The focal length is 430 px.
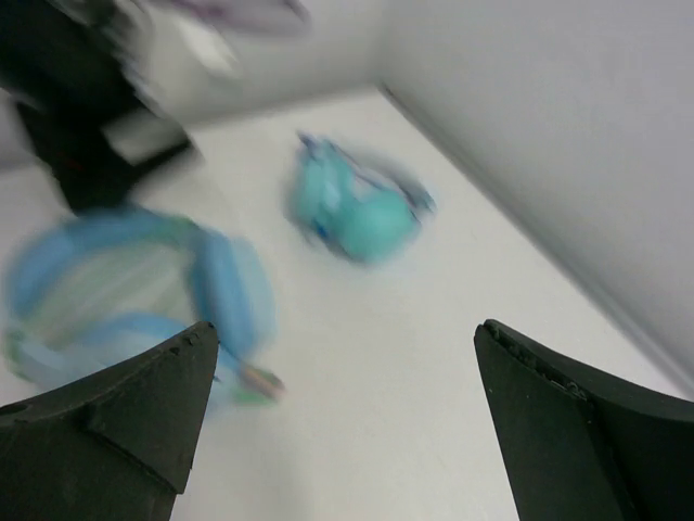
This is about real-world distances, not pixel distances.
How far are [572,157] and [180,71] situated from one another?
537 mm

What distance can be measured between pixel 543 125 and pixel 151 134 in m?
0.516

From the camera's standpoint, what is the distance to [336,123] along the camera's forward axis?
0.641 metres

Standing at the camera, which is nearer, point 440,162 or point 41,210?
point 41,210

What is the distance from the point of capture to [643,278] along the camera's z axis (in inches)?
21.79

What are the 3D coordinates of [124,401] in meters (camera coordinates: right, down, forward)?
(-0.047, 0.028, 0.087)

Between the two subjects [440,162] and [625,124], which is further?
[440,162]

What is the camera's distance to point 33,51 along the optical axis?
213mm

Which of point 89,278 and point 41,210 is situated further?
point 41,210

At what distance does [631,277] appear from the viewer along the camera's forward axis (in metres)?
0.564

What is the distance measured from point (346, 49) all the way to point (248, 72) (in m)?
0.177

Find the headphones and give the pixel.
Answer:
(375, 225)

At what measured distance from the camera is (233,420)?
0.363m

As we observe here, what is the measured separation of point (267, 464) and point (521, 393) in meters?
0.296

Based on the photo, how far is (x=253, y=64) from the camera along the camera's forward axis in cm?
61.4

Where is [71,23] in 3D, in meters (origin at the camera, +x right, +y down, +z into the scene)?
(-0.148, -0.126, 0.222)

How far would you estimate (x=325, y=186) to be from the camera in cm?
45.8

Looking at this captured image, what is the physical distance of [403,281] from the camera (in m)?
0.496
